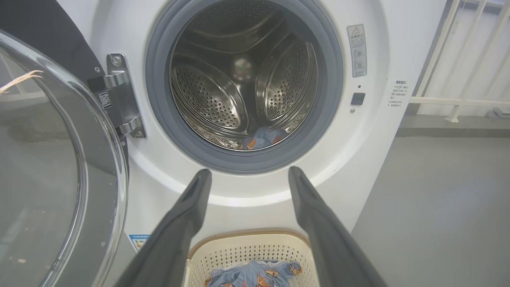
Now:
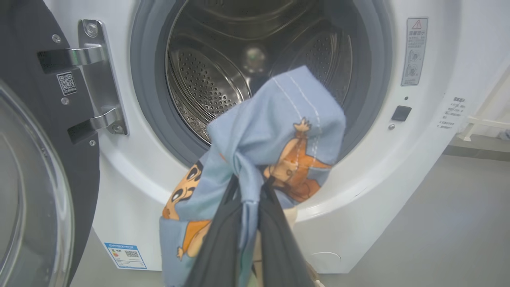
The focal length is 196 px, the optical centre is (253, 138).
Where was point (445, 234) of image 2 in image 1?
[435, 207]
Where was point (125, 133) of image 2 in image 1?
[144, 136]
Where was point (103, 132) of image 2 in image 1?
[128, 136]
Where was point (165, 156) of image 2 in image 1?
[176, 152]
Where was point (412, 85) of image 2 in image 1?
[361, 76]
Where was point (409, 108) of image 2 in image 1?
[363, 94]
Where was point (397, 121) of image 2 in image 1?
[355, 105]
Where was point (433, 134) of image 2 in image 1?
[387, 112]
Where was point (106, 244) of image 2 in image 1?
[130, 236]
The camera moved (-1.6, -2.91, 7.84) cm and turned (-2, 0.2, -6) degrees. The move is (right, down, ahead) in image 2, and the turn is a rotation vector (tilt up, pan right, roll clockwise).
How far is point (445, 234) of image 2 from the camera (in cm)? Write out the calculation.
Match in image 1: (435, 207)
Lens distortion: too large to triangulate
Estimated depth ≈ 66.6 cm
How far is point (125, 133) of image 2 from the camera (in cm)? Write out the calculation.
Match in image 1: (144, 136)
Lens distortion: small
Corrected for the turn = (144, 136) rotated by (2, -0.2, 6) degrees = (144, 118)
Parallax in x = 144 - 125 = 19 px
Pixels from centre = 144 - 253 = -109 px
Depth = (focal length * move right - pixels from centre * move ahead) / parallax = (196 * (-1.6) - (-109) * 7.84) / 19 = (-313.6 - (-854.56)) / 19 = 540.96 / 19 = 28.5 cm
